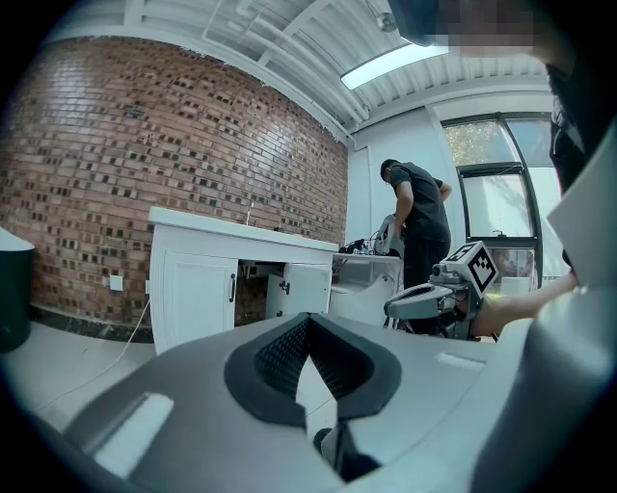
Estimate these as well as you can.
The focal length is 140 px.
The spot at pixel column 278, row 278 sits 856mm from the camera.
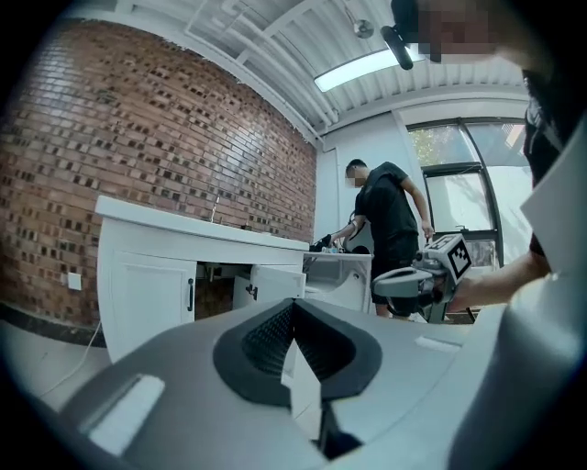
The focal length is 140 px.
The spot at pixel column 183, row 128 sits 696mm from the camera.
